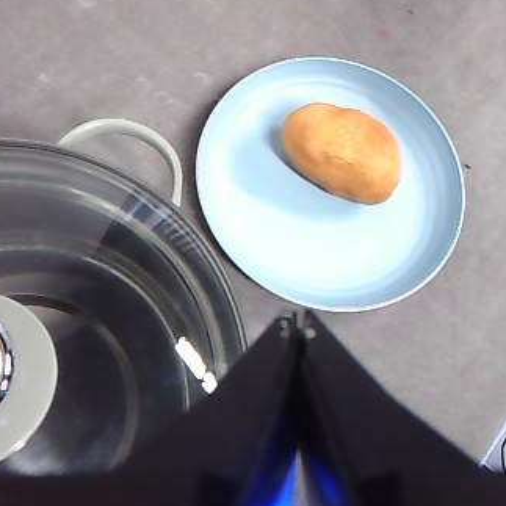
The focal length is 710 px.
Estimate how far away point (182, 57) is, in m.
0.55
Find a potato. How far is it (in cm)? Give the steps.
Position in the image: (342, 149)
Edge pixels: (284, 127), (400, 173)
Span in pixels = sqrt((400 - 284)^2 + (173 - 127)^2) = 125 px
Actual span ≈ 8.7 cm
Depth = focal length * actual span / span in pixels = 710 * 8.7 / 125 = 49.4 cm
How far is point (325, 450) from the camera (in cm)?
9.1
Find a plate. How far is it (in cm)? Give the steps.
Position in the image: (325, 251)
Edge pixels: (207, 122), (453, 245)
Span in pixels = sqrt((453 - 207)^2 + (245 - 122)^2) = 275 px
Actual span ≈ 20.1 cm
Depth = focal length * actual span / span in pixels = 710 * 20.1 / 275 = 51.9 cm
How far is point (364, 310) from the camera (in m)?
0.50
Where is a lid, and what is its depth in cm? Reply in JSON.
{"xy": [94, 321], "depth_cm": 38.9}
